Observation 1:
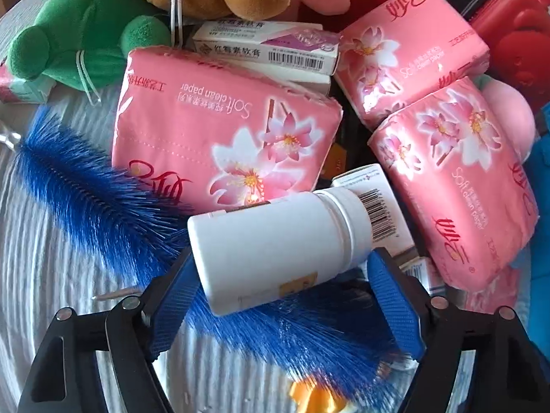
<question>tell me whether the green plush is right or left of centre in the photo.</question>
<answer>left</answer>
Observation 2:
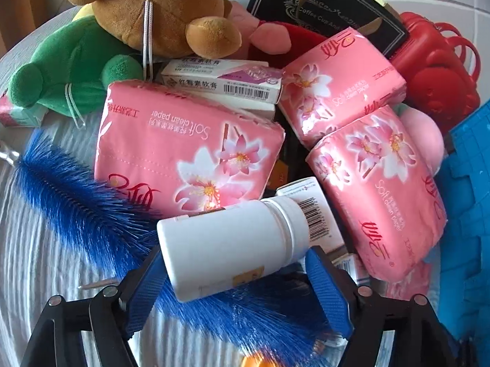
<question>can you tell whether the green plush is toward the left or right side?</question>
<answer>left</answer>
